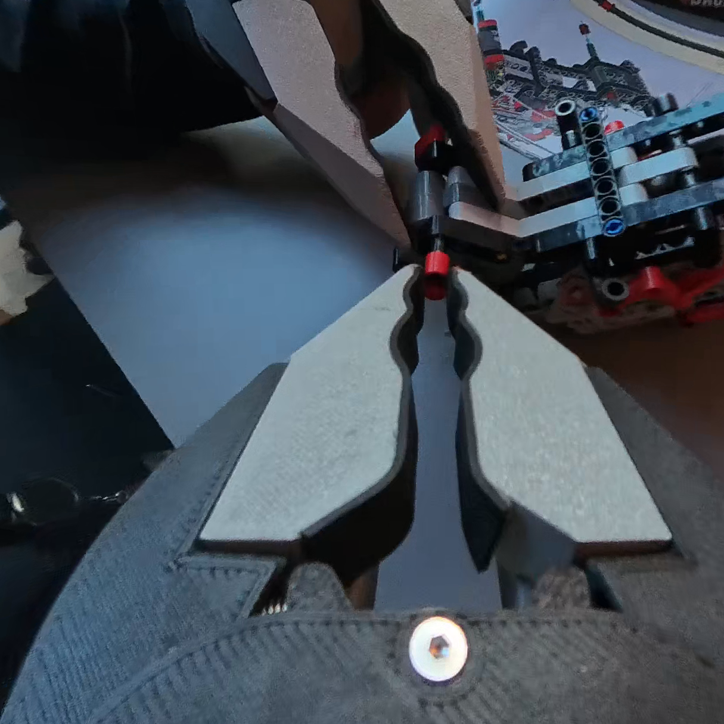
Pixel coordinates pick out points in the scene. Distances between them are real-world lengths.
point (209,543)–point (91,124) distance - 33.4 centimetres
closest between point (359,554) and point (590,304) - point (359,554)
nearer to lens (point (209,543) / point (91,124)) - point (209,543)
